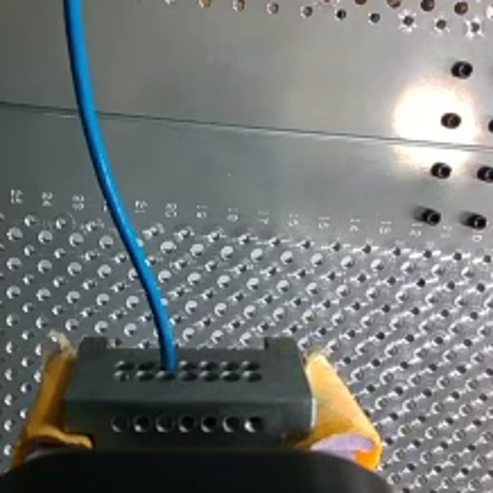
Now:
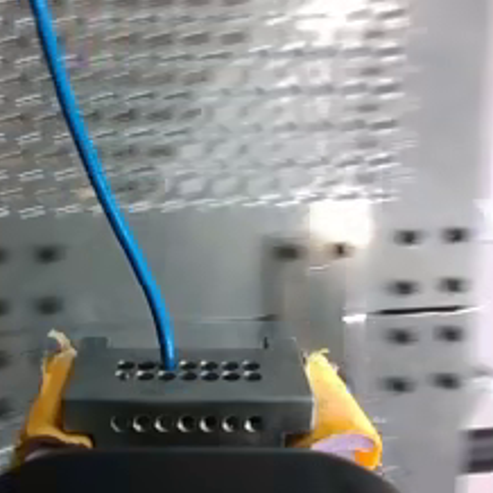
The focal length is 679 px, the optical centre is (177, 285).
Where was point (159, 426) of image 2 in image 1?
moved
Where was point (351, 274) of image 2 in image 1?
out of view
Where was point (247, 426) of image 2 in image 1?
moved
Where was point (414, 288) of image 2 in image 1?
out of view
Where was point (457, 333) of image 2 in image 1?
out of view
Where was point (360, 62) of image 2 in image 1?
out of view
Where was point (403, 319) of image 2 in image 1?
out of view
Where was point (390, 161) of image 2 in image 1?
out of view
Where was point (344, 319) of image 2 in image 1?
out of view
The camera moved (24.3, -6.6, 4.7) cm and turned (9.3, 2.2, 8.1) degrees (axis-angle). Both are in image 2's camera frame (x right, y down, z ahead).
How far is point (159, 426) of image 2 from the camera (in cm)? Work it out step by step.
In image 1: it moved, so can't triangulate
Depth ≈ 10.5 cm
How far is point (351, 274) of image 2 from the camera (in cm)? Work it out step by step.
In image 1: out of view, so can't triangulate
Depth ≈ 40.5 cm
